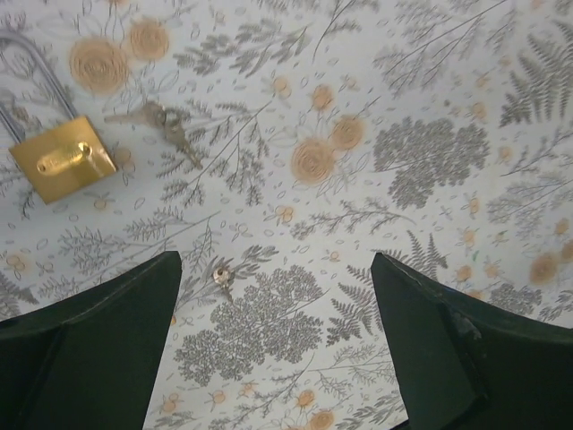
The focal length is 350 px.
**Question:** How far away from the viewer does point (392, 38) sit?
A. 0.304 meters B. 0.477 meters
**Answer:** A.

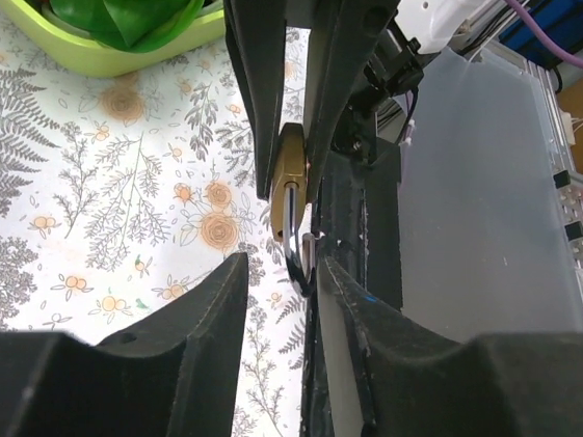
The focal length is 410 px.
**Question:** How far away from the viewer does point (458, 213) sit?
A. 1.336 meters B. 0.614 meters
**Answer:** B.

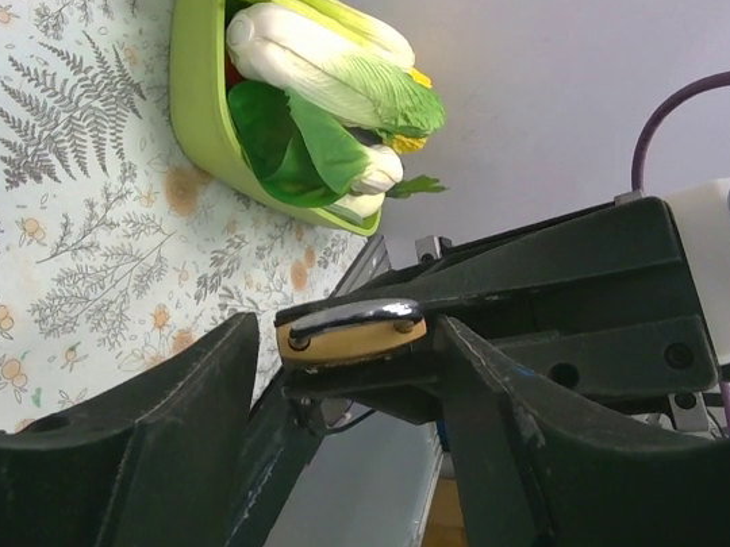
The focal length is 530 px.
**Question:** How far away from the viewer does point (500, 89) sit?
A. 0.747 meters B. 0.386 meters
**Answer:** A.

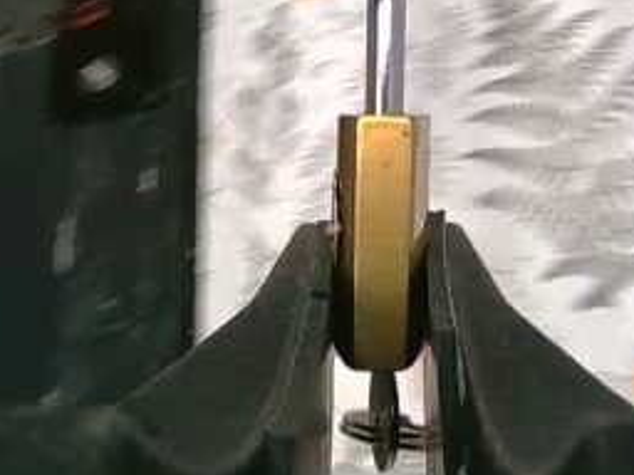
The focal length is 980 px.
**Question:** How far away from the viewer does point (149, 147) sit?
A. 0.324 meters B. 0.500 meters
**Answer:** B.

